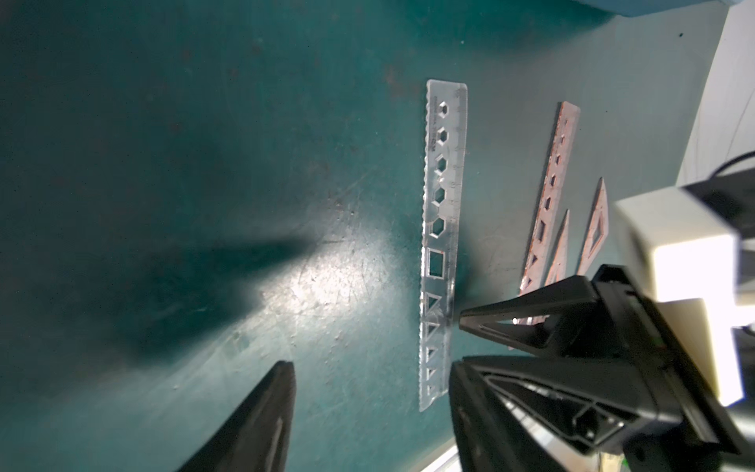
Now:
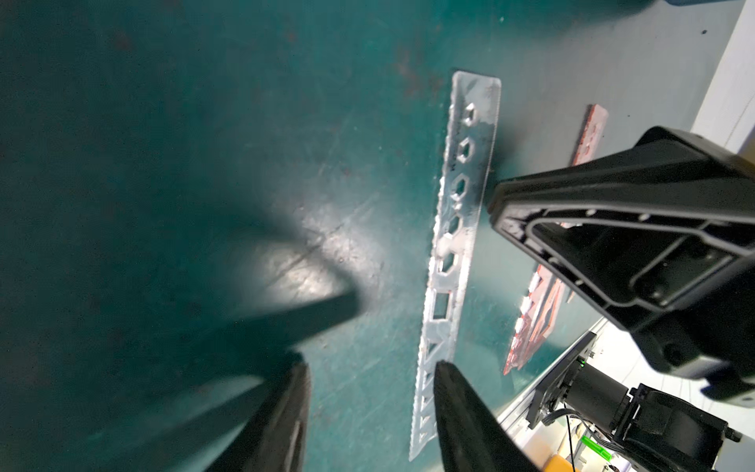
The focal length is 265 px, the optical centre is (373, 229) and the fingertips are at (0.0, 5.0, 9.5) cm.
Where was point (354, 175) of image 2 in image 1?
[359, 151]
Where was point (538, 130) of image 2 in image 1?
[509, 122]
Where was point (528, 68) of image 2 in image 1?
[494, 76]
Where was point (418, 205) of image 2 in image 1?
[409, 176]
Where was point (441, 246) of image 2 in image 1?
[430, 211]
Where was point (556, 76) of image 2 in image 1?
[520, 81]
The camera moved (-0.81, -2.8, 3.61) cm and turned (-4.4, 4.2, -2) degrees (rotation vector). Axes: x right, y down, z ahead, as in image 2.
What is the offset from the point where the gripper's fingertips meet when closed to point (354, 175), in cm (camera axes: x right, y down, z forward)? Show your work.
In image 1: (359, 151)
Lens distortion: small
With the camera's turn undone = (359, 151) rotated by (4.4, -4.2, 2) degrees = (342, 127)
Shift in y = 127 − 175 = -48 px
Pixels from centre = 127 − 229 = -102 px
Depth = (focal length × move down − pixels from centre × move ahead) / shift = (265 × (-2.8) − (-102) × 3.61) / (-48) = (-742 − (-368.22)) / (-48) = -373.78 / (-48) = 7.8 cm
Right of the camera = (x − centre x) × depth / focal length = (354 − 373) × 7.8 / 265 = -0.6 cm
Down from the camera = (y − centre y) × depth / focal length = (175 − 229) × 7.8 / 265 = -1.6 cm
From the fingertips = (right, down, depth) − fingertips = (-0.6, -1.6, 7.8) − (0.0, 5.0, 9.5) = (-0.6, -6.6, -1.7) cm
Would closing now pinch that exact spot? no
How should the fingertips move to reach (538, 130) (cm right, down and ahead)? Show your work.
In image 1: (509, 122)
Lens distortion: small
With the camera's turn undone = (509, 122) rotated by (4.4, -4.2, 2) degrees = (493, 106)
Shift in x = 493 − 538 = -45 px
Pixels from centre = 493 − 373 = 120 px
Depth = (focal length × move right − pixels from centre × move ahead) / shift = (265 × (-0.81) − 120 × 3.61) / (-45) = (-214.65 − 433.2) / (-45) = -647.85 / (-45) = 14.4 cm
Right of the camera ≈ 9.0 cm
Down from the camera ≈ -5.0 cm
From the fingertips = (right, down, depth) − fingertips = (9.0, -5.0, 14.4) − (0.0, 5.0, 9.5) = (9.0, -10.0, 4.9) cm
Would closing now pinch that exact spot? no
